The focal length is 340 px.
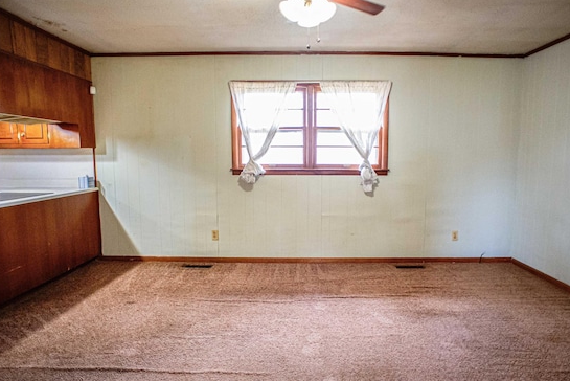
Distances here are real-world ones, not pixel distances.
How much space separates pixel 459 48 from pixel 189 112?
316 cm

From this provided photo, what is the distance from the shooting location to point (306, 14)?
2124 millimetres

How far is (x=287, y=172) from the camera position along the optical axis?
4047 mm

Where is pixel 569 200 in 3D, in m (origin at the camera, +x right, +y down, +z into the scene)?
(2.78, 0.10, 3.15)

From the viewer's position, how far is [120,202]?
427cm

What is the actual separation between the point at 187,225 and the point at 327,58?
2.59 metres

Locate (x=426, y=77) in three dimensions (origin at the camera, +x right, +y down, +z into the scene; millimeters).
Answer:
(1658, -1313, 3925)

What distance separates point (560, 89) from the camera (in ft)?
10.8

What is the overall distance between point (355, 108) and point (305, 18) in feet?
6.10

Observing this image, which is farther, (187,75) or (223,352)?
(187,75)

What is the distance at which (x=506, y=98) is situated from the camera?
391 cm

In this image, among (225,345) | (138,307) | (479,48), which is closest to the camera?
(225,345)

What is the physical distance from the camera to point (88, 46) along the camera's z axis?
390cm

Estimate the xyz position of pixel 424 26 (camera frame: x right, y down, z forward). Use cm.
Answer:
(129, -151, 312)

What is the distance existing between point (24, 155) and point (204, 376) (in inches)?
147

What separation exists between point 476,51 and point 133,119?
4066 millimetres

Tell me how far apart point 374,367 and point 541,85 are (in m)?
3.53

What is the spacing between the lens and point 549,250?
340 cm

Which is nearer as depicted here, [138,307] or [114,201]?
[138,307]

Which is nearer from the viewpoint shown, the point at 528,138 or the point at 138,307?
the point at 138,307

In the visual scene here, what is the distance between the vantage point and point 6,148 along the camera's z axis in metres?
4.05

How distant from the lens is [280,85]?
155 inches

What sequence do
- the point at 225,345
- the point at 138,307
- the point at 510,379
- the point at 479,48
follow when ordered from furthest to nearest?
the point at 479,48, the point at 138,307, the point at 225,345, the point at 510,379
